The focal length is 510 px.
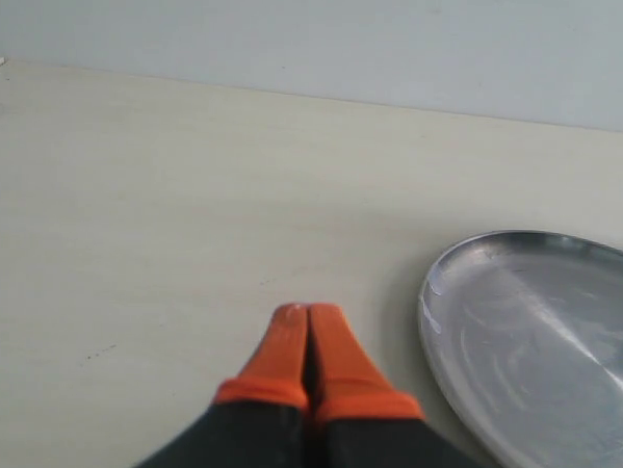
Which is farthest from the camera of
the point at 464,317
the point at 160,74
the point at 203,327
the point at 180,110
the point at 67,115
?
the point at 160,74

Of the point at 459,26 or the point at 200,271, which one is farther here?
the point at 459,26

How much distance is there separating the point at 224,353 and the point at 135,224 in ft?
0.482

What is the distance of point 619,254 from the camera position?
422 mm

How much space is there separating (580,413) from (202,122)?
1.436ft

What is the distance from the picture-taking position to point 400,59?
624 millimetres

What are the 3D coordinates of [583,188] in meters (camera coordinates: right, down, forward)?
(0.285, -0.048, 0.542)

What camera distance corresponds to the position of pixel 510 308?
0.377m

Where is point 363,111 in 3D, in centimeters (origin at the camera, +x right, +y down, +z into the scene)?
(6.5, -15.3, 63.4)

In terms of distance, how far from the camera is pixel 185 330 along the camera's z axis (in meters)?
0.331

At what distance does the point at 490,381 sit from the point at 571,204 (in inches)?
10.49

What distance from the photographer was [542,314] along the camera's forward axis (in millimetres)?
377

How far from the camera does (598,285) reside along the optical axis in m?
0.407

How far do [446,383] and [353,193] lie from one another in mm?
218

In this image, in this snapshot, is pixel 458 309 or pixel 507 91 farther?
pixel 507 91

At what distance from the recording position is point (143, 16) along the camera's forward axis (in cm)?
59.4

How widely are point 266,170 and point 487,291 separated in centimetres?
23.2

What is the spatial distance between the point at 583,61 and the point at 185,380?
0.595 m

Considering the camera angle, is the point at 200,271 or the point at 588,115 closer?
the point at 200,271

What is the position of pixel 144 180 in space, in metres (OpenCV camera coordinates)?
(-0.150, -0.048, 0.457)

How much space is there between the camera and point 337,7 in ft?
1.927

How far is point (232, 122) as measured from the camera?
568 millimetres

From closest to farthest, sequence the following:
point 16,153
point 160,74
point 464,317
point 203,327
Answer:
point 203,327, point 464,317, point 16,153, point 160,74
